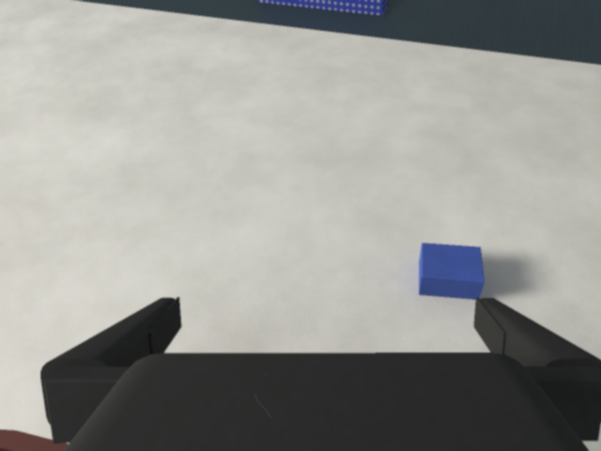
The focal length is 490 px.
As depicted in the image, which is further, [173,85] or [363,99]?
[173,85]

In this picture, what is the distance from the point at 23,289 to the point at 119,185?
83 millimetres

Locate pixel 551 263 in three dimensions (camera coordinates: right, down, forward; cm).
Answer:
(12.9, 2.0, 24.1)

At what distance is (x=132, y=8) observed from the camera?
1.657 ft

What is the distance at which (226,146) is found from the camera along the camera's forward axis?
33.2 centimetres

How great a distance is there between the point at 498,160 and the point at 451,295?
11.5cm

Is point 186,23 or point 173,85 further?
point 186,23

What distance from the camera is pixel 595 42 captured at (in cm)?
217.2

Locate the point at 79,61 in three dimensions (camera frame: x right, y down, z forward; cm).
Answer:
(-18.8, -14.0, 43.2)

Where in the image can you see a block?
(451, 271)

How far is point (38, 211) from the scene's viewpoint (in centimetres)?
30.0

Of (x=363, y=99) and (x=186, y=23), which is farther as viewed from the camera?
(x=186, y=23)

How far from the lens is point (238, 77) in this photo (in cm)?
39.5

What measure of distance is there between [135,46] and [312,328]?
13.24 inches

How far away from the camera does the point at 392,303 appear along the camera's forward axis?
0.233 meters

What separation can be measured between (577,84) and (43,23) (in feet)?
1.597

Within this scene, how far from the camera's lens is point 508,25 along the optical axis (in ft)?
7.699

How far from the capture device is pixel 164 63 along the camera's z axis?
16.51 inches
